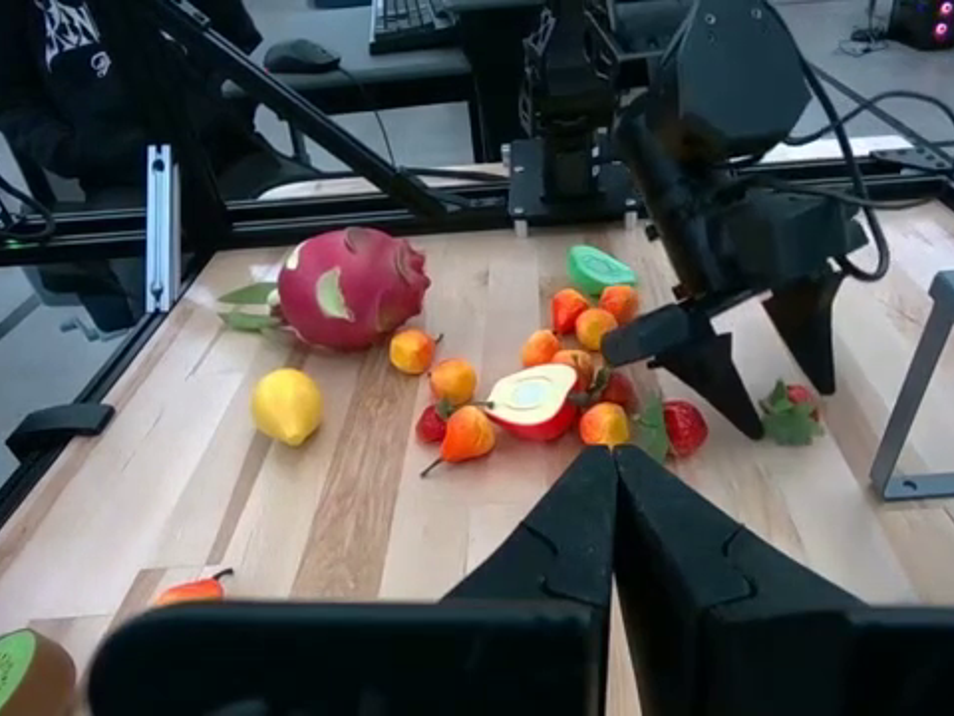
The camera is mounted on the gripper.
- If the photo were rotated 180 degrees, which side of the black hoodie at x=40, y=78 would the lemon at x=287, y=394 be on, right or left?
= left
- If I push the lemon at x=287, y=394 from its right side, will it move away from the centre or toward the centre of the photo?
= away from the centre
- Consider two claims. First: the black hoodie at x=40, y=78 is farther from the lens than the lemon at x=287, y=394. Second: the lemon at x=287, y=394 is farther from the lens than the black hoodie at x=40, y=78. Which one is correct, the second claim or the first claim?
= the first claim
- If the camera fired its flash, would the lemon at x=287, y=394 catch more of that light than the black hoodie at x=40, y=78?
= yes
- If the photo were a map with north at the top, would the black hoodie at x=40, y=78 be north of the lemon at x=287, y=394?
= yes
